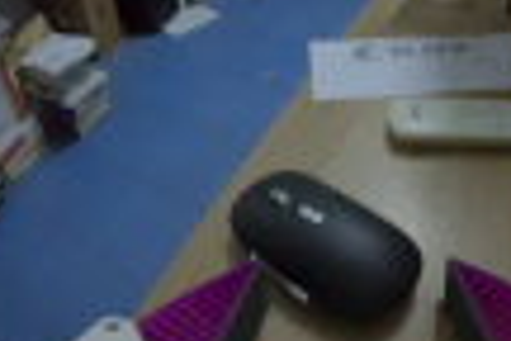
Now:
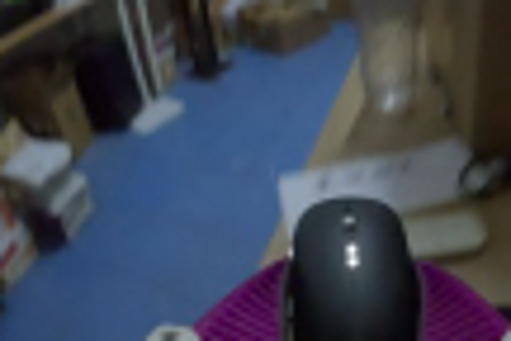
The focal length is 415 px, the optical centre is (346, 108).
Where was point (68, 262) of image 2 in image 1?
[77, 159]
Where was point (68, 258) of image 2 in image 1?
[78, 155]
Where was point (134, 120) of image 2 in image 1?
[166, 25]
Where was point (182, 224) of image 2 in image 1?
[200, 129]
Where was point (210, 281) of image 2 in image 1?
[220, 189]
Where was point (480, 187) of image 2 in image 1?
out of view
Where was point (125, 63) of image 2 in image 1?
out of view
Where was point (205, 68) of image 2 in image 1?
out of view
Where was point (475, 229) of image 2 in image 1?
out of view
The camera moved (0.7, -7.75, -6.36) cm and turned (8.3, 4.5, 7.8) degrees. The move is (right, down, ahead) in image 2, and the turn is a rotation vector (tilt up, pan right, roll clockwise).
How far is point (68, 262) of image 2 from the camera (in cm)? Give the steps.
Match in image 1: (77, 159)
Lens distortion: too large to triangulate
Depth ≈ 118.5 cm
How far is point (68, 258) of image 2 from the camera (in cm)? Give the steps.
Match in image 1: (78, 155)
Lens distortion: too large to triangulate
Depth ≈ 120.6 cm
